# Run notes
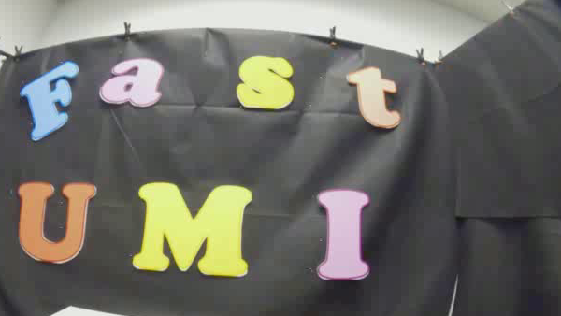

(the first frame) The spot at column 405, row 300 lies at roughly 83 centimeters from the camera.
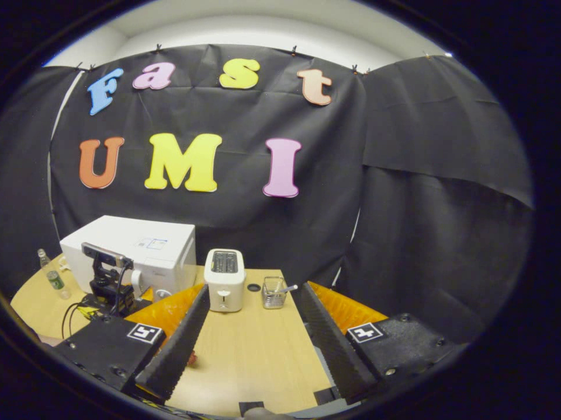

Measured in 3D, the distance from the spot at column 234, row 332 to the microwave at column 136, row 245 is 41 centimeters.
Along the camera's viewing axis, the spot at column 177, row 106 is 68 centimeters out.
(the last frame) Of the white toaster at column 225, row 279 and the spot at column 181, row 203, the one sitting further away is the spot at column 181, row 203.
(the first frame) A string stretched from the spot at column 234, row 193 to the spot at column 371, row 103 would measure 64 centimeters.
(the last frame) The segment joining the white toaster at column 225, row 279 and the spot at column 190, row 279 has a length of 19 centimeters.
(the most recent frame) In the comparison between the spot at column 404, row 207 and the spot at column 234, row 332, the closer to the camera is the spot at column 234, row 332.
